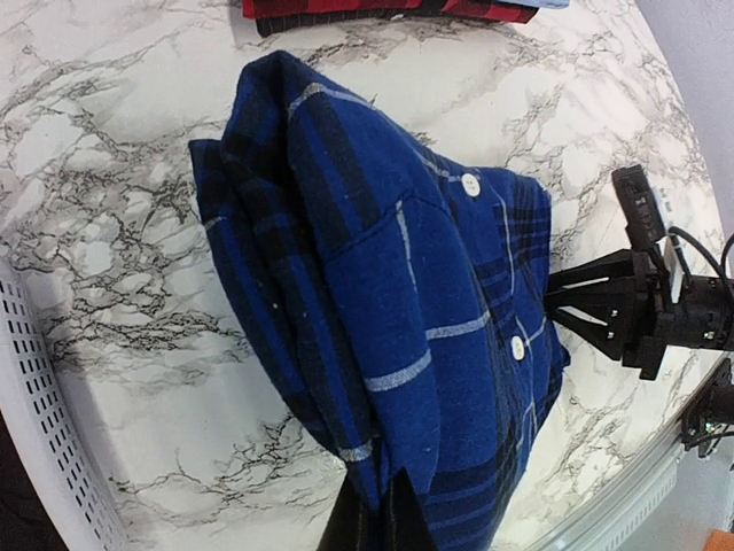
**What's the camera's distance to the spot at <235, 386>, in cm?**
23 cm

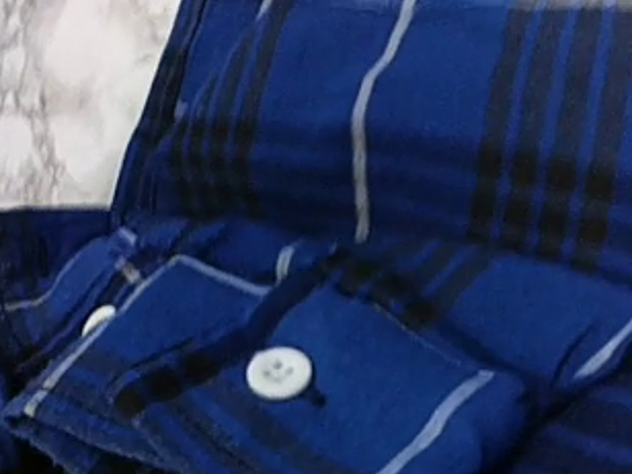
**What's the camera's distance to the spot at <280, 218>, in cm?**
20 cm

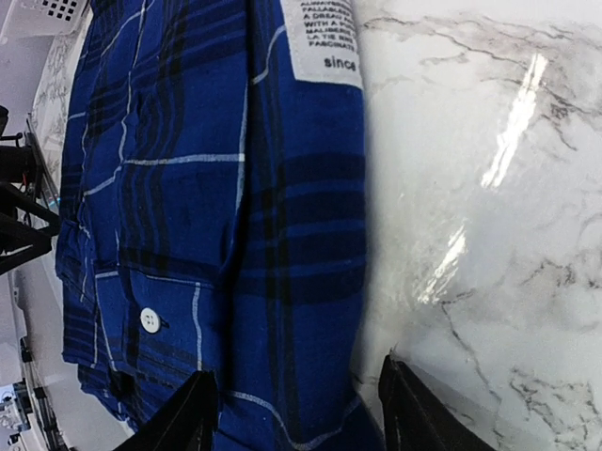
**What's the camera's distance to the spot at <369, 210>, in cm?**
10 cm

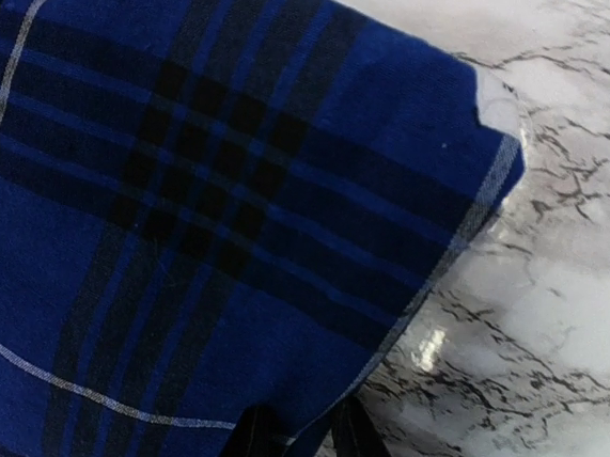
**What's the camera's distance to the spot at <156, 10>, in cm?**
10 cm

